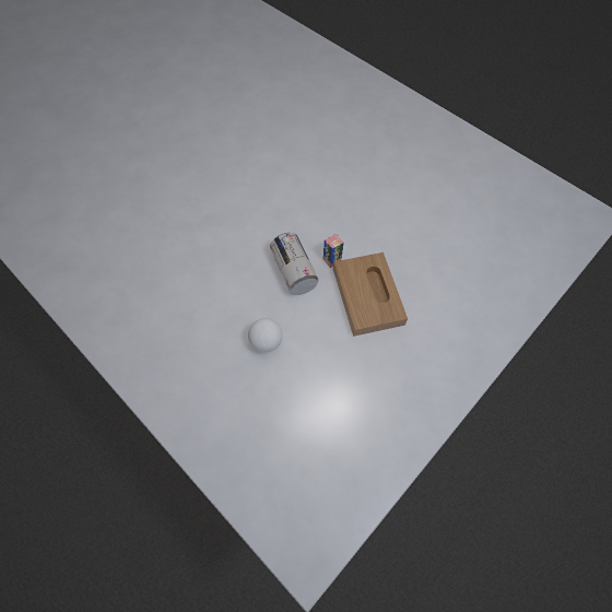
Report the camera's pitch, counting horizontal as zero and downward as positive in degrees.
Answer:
63
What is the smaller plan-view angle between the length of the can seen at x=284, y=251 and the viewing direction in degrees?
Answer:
23
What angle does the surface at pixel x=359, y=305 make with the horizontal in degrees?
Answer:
0
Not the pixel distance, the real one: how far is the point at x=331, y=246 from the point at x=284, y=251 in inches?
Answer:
4
